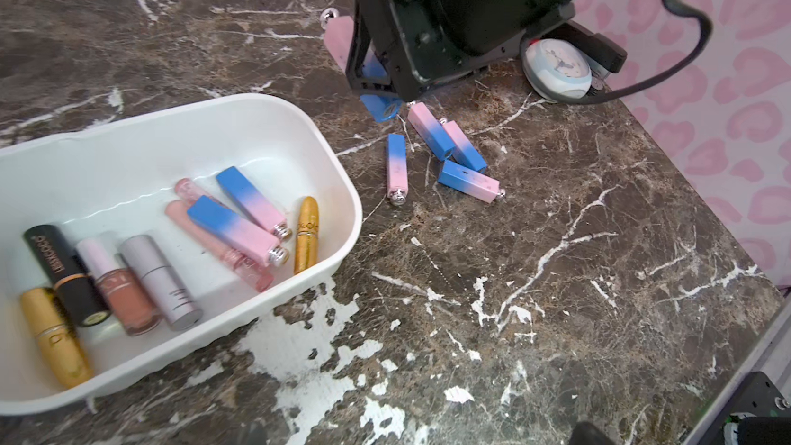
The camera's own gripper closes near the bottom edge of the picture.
Estimate the distance between the fingertips and the white plastic rectangular storage box at (x=92, y=180).
A: 31.2 centimeters B: 20.4 centimeters
A
